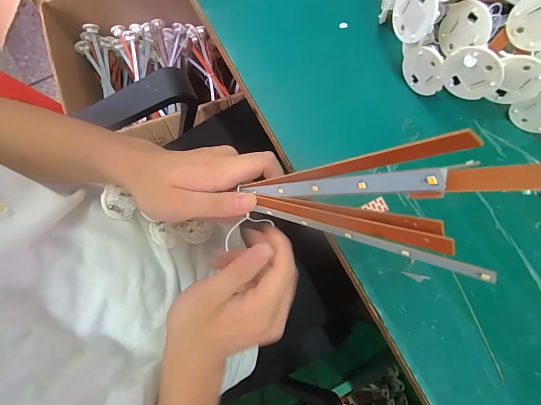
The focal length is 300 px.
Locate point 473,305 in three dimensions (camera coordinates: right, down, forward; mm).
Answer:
(154, 78, 227)

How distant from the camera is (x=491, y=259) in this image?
235mm

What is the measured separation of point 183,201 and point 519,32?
0.27 metres

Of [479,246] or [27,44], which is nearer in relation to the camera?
[479,246]

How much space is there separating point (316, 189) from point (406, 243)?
0.05m

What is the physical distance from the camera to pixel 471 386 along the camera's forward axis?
0.22 meters

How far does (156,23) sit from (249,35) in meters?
0.47

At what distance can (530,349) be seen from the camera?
0.22 metres

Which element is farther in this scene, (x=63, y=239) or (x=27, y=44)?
(x=27, y=44)

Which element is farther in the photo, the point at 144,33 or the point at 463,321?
the point at 144,33

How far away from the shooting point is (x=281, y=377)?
1.735ft

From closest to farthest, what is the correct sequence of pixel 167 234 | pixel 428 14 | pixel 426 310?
pixel 428 14, pixel 426 310, pixel 167 234

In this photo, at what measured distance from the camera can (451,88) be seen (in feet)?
0.73

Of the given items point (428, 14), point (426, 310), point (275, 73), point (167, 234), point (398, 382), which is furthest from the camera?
point (398, 382)

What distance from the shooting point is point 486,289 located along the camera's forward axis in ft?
0.75

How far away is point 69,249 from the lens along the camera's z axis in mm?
247

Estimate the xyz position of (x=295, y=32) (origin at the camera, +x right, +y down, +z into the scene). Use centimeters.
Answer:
(4.2, -28.2, 49.2)

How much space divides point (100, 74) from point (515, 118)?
97.0cm

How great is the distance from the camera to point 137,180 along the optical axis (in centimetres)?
23.8

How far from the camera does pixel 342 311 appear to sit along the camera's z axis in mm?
453

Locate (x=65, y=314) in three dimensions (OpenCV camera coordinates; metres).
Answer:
(-0.151, 0.083, 0.220)

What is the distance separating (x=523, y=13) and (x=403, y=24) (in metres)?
0.07

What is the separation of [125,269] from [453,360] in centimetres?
27.9
